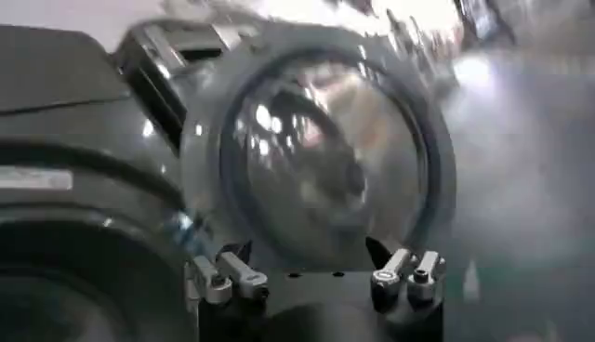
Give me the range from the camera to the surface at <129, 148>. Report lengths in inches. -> Approximately 17.6 in.
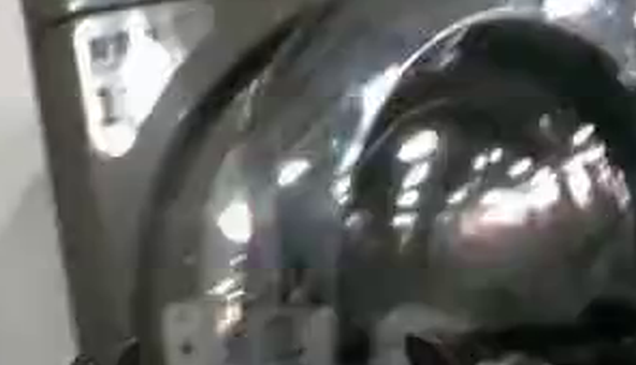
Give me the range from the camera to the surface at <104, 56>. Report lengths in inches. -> Approximately 23.0 in.
